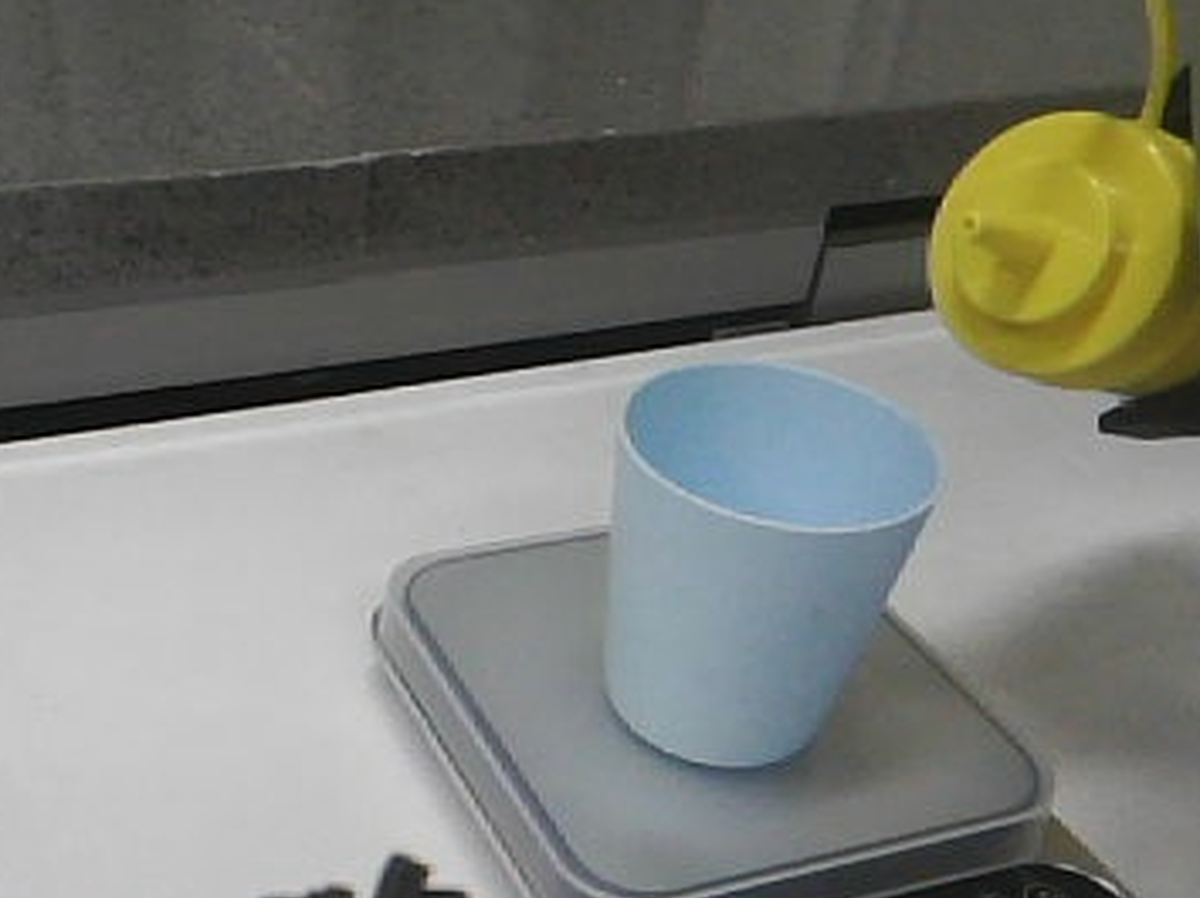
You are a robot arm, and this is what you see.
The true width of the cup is seven centimetres.
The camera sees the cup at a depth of forty-three centimetres.
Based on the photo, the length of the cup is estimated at ten centimetres.
